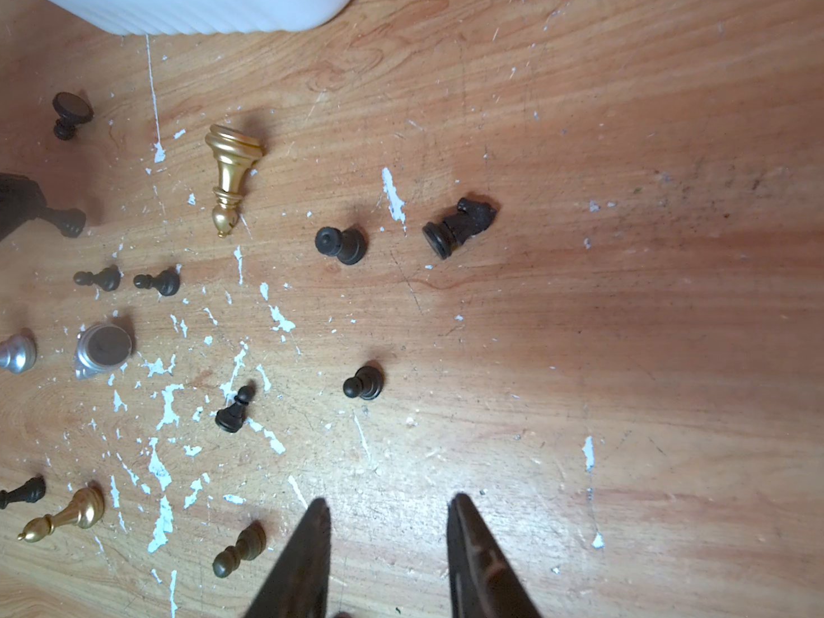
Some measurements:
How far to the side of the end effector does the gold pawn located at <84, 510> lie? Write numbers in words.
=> Left: twenty-one centimetres.
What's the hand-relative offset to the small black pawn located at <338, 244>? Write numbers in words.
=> Left: three centimetres / up: three centimetres / forward: ten centimetres.
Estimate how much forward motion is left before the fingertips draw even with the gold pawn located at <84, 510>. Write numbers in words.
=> Eleven centimetres.
